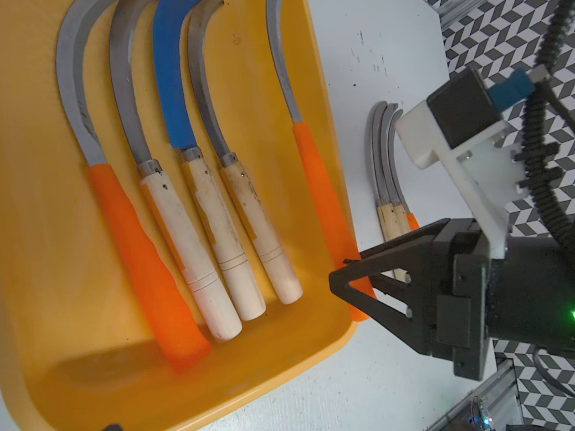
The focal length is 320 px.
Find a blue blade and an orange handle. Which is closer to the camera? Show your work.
Blue blade: at (176, 2), depth ≈ 27.3 cm
Orange handle: at (167, 311), depth ≈ 23.0 cm
Compare the depths: 23.0 < 27.3
Answer: orange handle
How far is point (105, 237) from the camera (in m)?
0.228
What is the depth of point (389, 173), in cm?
46.7
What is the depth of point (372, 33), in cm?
49.9
